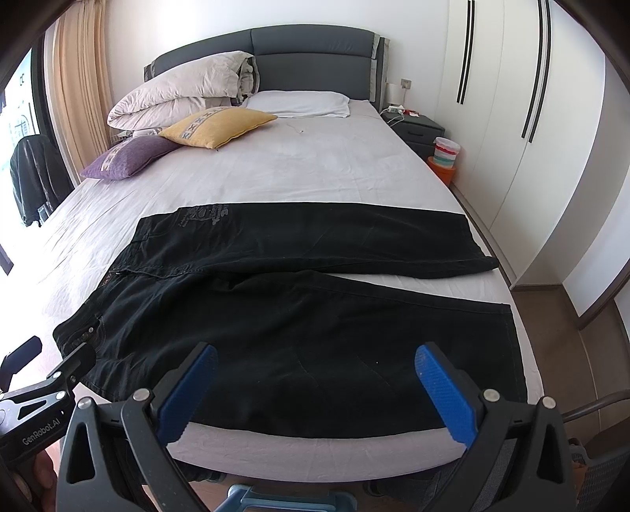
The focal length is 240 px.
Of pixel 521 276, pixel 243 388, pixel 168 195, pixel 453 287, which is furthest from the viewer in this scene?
pixel 521 276

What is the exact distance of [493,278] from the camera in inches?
15.94

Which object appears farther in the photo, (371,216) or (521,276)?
(521,276)

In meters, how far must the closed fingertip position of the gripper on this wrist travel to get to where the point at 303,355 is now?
0.18

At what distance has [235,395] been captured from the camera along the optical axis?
0.848 feet

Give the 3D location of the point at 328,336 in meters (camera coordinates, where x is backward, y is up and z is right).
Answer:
(-0.314, -0.087, 0.020)

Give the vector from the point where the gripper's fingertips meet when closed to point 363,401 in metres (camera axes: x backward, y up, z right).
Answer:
(-0.131, -0.122, 0.059)

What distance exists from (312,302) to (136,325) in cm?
28.4

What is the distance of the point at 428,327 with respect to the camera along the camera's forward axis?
330mm

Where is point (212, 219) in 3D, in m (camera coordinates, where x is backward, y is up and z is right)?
(-0.488, 0.114, -0.224)

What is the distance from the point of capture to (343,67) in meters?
1.54

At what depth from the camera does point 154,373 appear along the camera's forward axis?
0.25m

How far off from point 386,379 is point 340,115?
141.2cm

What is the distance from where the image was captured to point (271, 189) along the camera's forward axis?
0.59 m

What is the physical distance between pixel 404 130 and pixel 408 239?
62.03 inches

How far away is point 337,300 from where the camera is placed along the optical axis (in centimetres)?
35.5

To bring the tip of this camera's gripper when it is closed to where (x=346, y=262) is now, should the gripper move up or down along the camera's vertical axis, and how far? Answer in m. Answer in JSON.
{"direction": "up", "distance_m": 0.051}

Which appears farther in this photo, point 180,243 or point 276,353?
point 180,243

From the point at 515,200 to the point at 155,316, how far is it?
5.825 feet

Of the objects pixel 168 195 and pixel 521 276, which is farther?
pixel 521 276

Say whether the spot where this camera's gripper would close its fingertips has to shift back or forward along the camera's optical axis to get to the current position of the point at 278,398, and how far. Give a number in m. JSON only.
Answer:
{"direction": "forward", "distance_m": 0.131}

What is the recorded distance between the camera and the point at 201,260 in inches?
15.88

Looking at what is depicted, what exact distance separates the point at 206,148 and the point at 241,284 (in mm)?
781

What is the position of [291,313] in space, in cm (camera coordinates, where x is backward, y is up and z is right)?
(-33.7, -5.9, -3.3)

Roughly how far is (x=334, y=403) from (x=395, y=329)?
0.455ft

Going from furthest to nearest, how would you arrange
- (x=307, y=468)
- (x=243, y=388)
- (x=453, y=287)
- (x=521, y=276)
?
(x=521, y=276) → (x=453, y=287) → (x=243, y=388) → (x=307, y=468)

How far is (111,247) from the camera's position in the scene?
0.45 meters
